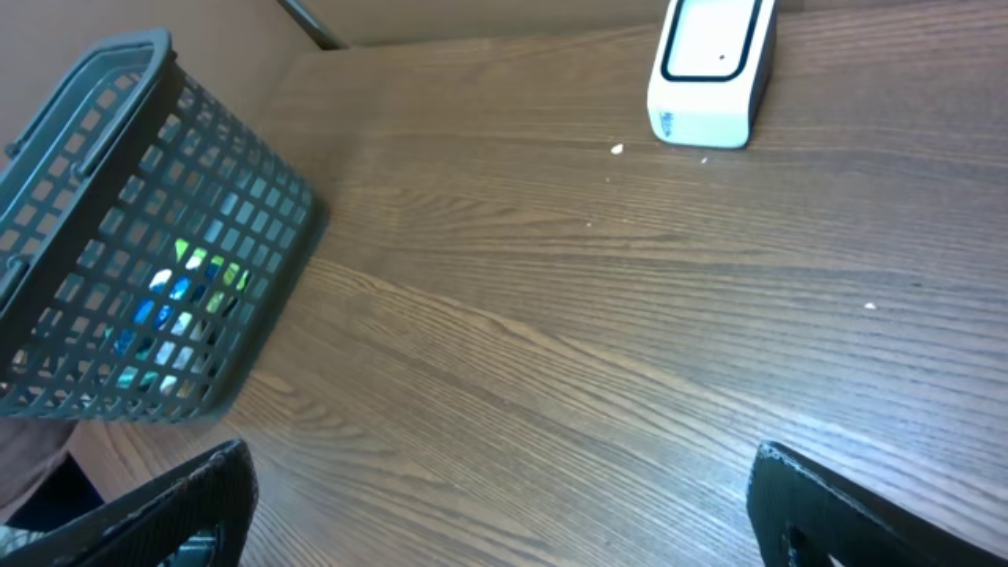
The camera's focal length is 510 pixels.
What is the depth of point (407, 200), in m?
0.66
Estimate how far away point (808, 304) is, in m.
0.39
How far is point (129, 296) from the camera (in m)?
0.53
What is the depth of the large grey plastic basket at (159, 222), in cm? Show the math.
Physical size ≈ 42.8 cm
Edge pixels: (160, 30), (160, 419)
Size in pixels = 419 - 30 = 389 px
Depth = focal length · physical size / size in pixels = 510 · 42.8 / 389 = 56.1 cm
